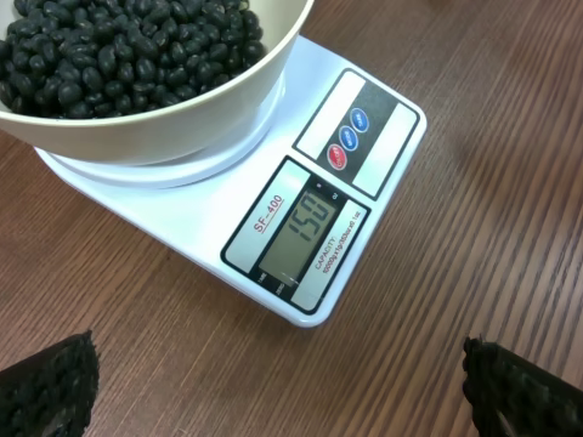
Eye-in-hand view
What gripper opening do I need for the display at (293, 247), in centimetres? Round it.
2
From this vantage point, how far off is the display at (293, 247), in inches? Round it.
8
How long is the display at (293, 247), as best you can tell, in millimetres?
50
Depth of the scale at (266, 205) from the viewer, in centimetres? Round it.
21
